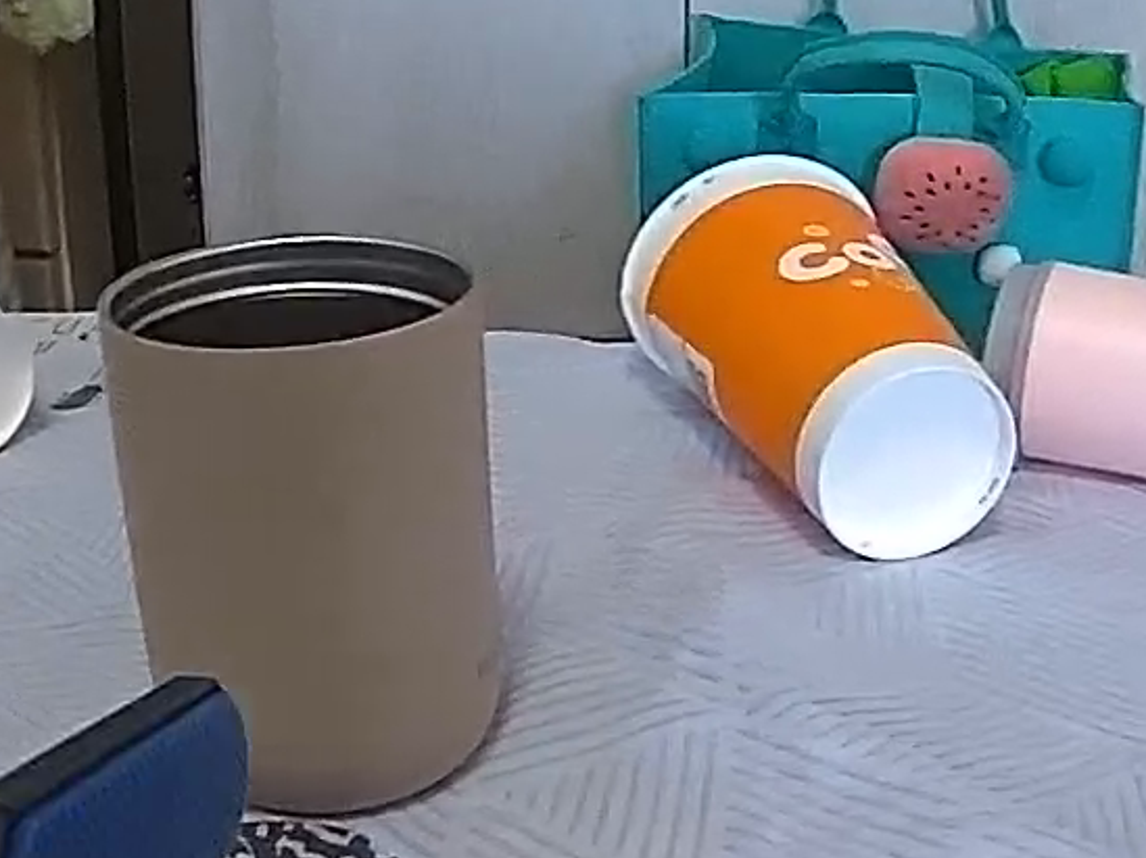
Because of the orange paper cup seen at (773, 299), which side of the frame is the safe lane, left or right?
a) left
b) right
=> a)
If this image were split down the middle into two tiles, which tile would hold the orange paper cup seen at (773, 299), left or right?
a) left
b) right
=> b)
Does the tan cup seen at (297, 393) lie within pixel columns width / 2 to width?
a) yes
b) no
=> b)
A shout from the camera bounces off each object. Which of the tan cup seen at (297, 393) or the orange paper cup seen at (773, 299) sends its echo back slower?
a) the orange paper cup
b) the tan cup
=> a)
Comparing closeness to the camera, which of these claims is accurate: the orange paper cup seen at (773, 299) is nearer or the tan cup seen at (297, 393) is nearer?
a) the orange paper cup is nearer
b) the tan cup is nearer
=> b)
